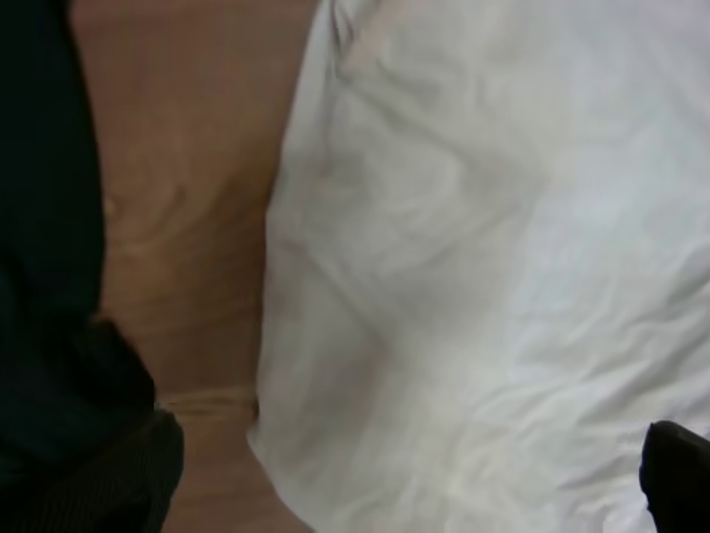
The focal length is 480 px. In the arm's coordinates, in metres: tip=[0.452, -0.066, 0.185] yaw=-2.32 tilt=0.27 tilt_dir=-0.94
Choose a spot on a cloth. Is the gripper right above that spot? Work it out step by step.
Cloth: at (533, 252)
Spot straight below the gripper: (397, 263)
Offset right in the image ≈ 0.081 m
Offset up in the image ≈ 0.007 m
Image right, in the arm's axes = (cos(yaw), sin(yaw)) = (cos(-2.32), sin(-2.32)) = (-0.681, -0.732)
Image up, in the arm's axes = (-sin(yaw), cos(yaw)) = (0.732, -0.681)
Move = offset right * image right + offset up * image up = 0.081 * (-0.681, -0.732) + 0.007 * (0.732, -0.681) = (-0.050, -0.064) m
Target = tip + move = (0.452, -0.066) + (-0.050, -0.064) = (0.402, -0.130) m
Distance to move = sqrt((-0.050)^2 + (-0.064)^2) = 0.081 m
Lined up (within 0.02 m)? 0.081 >= 0.02, so no
